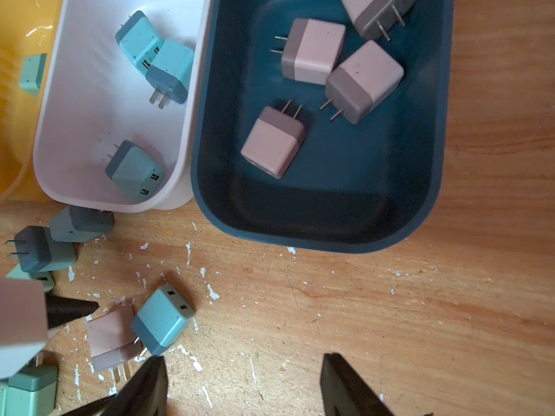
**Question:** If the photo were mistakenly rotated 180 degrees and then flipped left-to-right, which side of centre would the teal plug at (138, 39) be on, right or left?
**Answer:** Left

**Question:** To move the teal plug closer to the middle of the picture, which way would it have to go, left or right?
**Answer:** Right

